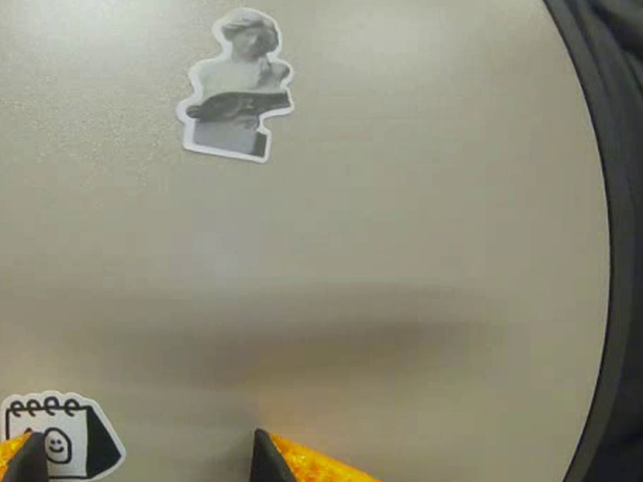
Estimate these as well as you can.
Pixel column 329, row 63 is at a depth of 0.155 m.
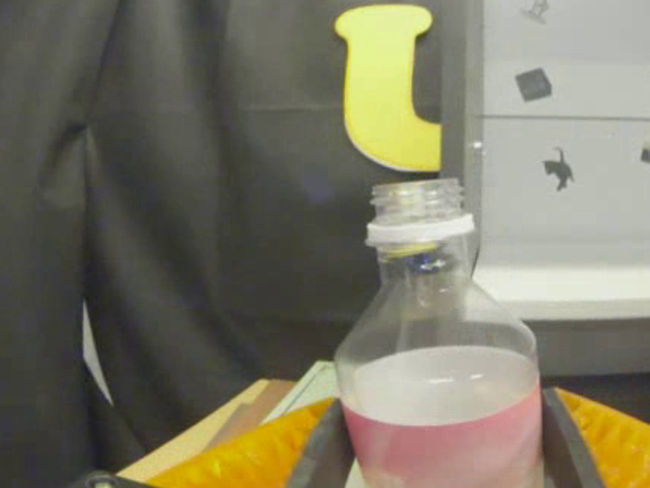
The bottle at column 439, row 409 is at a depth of 0.118 m.
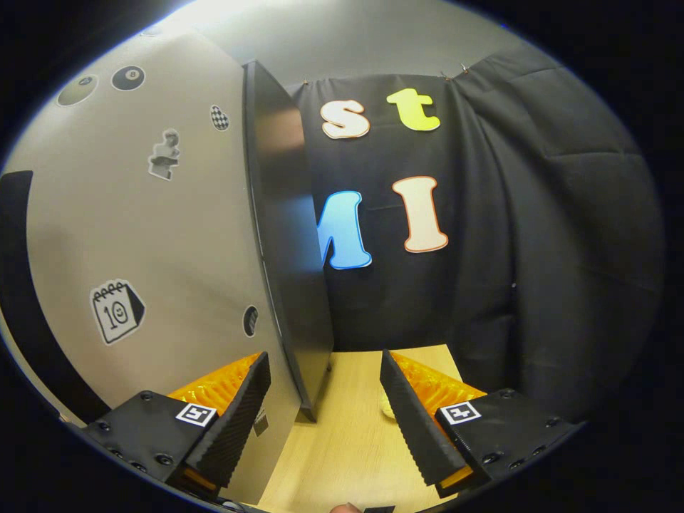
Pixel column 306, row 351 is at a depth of 0.398 m.
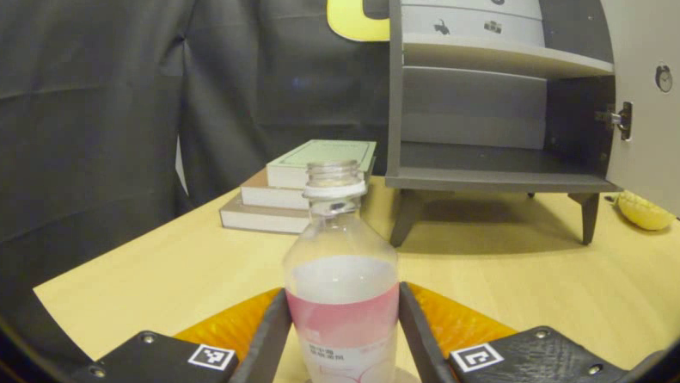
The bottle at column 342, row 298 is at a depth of 0.118 m.
